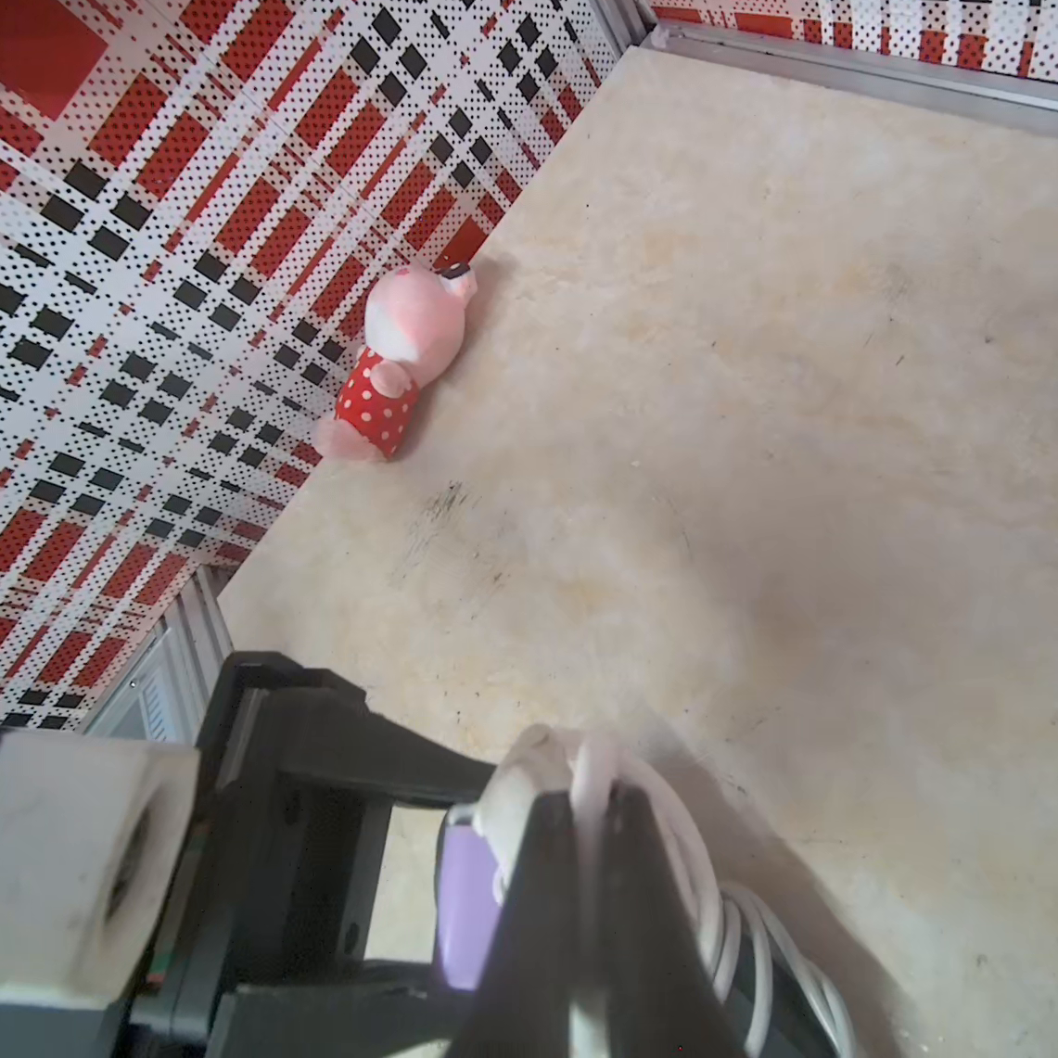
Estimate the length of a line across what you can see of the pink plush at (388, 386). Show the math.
Actual size ~ 17.2 cm
Endpoints: (359, 460), (433, 273)
Apparent size = sqrt((433 - 359)**2 + (460 - 273)**2) = 201 px
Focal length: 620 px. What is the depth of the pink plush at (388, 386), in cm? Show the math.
Distance from the camera = focal length * actual size / apparent size = 620 * 17.2 / 201 = 53.1 cm
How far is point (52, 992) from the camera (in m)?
0.08
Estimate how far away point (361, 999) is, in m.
0.14
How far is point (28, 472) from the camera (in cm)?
57.1
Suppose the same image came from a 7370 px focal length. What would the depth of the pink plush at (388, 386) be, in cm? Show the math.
Distance from the camera = focal length * actual size / apparent size = 7370 * 17.2 / 201 = 630.7 cm
